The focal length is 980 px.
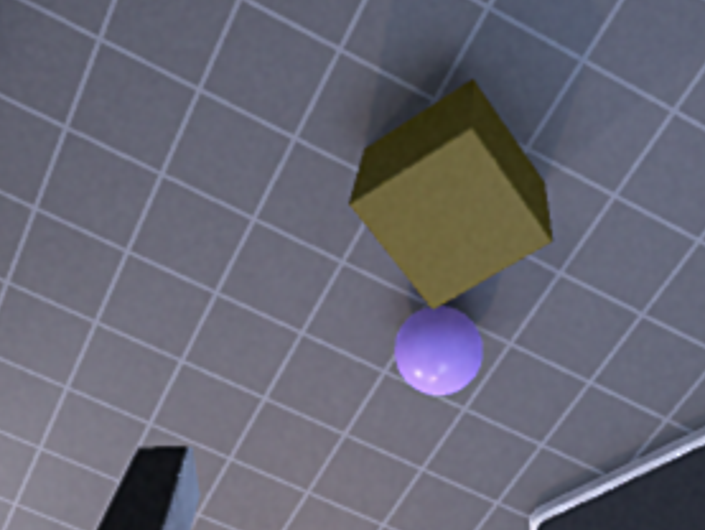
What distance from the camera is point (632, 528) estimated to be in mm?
391

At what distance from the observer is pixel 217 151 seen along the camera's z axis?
0.340 metres

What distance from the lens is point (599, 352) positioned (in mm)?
362

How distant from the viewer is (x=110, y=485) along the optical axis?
421 millimetres

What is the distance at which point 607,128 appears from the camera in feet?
1.047

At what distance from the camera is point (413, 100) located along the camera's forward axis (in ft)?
1.058

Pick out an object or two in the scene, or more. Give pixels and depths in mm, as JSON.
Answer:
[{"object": "ball", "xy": [439, 350], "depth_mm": 335}, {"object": "cube", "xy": [451, 197], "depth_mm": 289}]

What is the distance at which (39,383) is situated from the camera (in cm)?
39.8

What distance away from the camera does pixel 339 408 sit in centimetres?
38.8
